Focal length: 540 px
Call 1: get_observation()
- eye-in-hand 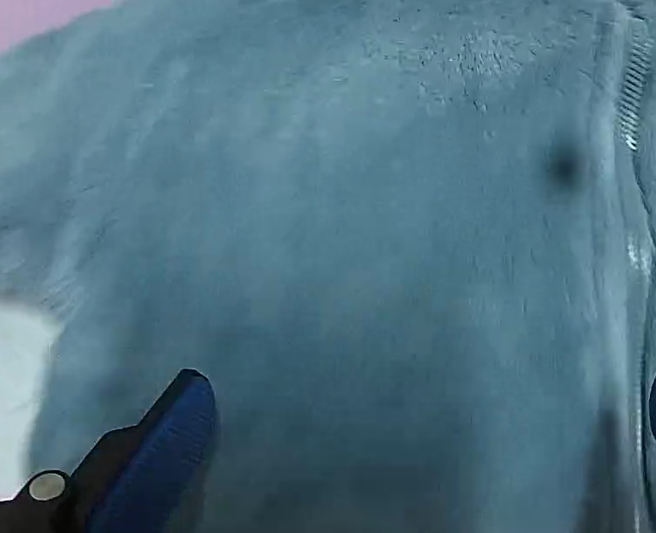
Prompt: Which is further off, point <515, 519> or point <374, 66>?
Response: point <374, 66>

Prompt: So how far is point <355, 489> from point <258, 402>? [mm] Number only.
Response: 31

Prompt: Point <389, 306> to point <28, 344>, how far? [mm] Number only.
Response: 123

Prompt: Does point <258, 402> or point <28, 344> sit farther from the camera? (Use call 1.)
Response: point <28, 344>

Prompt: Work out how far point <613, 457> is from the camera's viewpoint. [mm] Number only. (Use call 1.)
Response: 115

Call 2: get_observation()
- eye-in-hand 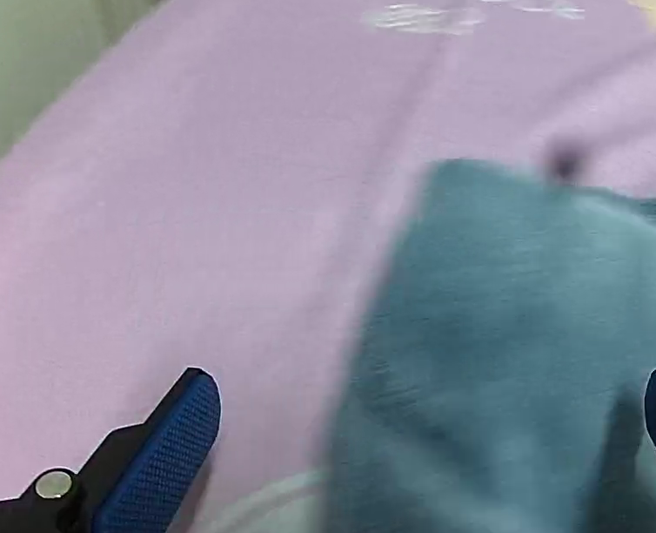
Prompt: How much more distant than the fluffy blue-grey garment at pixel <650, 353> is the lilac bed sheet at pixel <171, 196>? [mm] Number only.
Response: 94

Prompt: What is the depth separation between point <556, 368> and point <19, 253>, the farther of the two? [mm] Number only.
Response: 84

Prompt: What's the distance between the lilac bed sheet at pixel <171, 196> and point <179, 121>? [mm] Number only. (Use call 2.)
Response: 48

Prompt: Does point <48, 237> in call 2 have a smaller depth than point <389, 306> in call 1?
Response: no

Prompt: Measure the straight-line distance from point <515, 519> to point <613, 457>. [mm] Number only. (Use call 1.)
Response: 30

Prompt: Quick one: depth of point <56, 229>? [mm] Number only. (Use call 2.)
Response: 213

